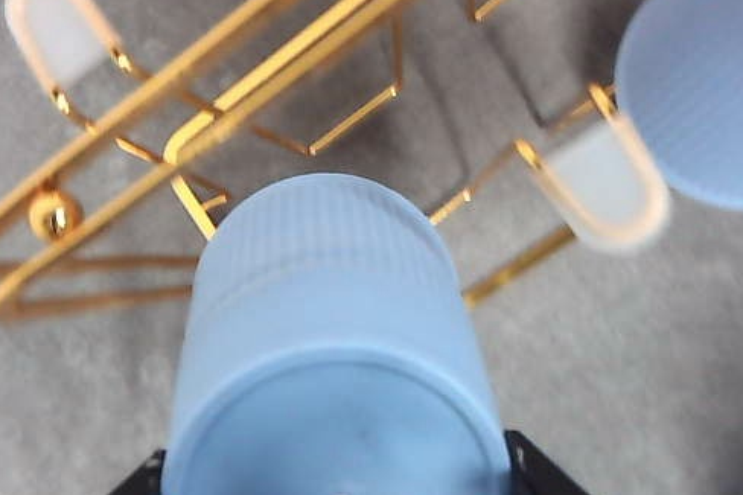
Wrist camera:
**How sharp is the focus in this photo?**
Soft, with blurry areas

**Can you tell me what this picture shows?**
A light blue, cup-like object sits between dark gripper fingers near a gold wire rack on a grey surface, with another blue object at the upper right.

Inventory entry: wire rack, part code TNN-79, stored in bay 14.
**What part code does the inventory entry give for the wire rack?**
The part code for the wire rack is TNN-79.

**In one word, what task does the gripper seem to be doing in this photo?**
Grasping

